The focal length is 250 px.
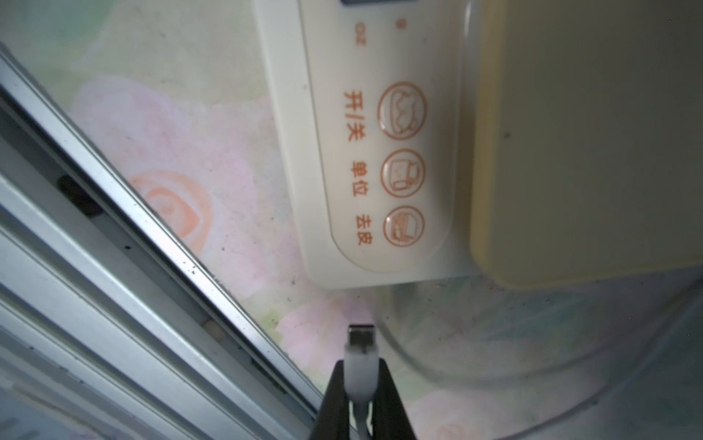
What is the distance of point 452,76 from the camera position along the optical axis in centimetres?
6.2

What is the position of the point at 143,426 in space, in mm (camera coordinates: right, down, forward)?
(-115, 101, 134)

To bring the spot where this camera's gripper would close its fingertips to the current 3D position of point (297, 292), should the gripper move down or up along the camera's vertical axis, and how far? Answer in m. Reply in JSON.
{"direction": "up", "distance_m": 0.025}

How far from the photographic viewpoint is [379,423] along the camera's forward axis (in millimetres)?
68

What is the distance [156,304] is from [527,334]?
0.175 meters

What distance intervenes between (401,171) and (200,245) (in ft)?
0.266

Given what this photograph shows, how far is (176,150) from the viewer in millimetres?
83

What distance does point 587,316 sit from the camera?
0.391 ft

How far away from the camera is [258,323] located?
11.2 centimetres

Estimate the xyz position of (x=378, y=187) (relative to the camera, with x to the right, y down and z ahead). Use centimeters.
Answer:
(0.7, -1.1, 7.1)

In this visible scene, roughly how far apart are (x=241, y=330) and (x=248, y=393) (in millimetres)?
31

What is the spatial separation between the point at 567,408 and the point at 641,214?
143 mm

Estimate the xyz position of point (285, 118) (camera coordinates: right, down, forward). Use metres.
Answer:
(-0.018, -0.026, 0.064)

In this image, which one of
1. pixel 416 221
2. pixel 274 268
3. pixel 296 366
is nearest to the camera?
pixel 416 221

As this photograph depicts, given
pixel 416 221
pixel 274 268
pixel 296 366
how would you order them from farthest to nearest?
1. pixel 296 366
2. pixel 274 268
3. pixel 416 221

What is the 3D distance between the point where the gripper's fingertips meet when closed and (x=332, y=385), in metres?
0.018

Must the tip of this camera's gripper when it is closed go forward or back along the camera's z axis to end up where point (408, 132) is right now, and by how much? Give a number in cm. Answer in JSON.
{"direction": "back", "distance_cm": 2.9}

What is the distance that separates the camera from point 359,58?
60 millimetres

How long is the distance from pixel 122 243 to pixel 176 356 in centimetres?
5.5

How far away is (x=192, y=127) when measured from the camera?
0.080 metres

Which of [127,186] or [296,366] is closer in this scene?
[127,186]

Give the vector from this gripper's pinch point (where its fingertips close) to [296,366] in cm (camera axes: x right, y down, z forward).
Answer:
(-3.0, 1.4, 2.9)

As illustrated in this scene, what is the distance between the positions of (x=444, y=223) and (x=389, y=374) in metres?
0.050

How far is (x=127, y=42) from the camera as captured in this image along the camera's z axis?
71 millimetres

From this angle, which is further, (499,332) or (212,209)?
(499,332)

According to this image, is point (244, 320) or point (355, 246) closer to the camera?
point (355, 246)

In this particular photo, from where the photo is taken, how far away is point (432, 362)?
0.414 ft
